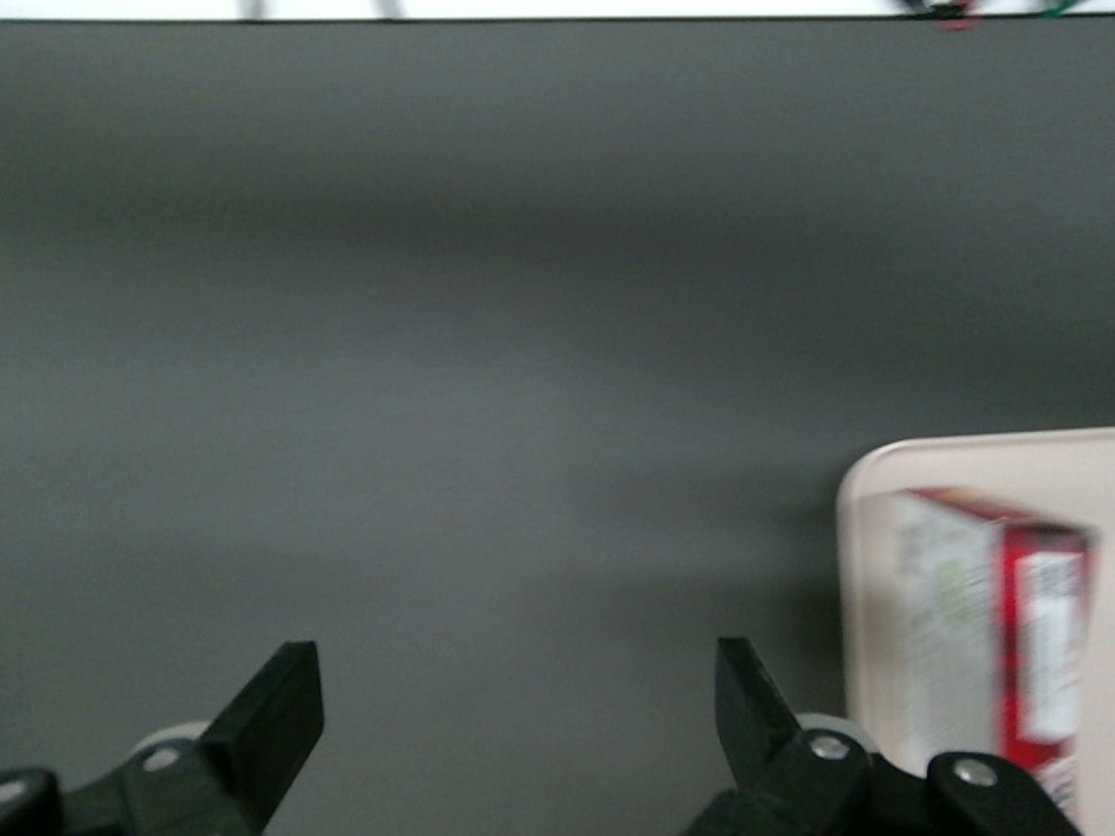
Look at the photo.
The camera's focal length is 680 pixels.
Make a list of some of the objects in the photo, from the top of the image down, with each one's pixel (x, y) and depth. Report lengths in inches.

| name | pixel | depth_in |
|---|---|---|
| white plastic tray | [1070, 474] | 14.4 |
| red and white box | [986, 612] | 11.6 |

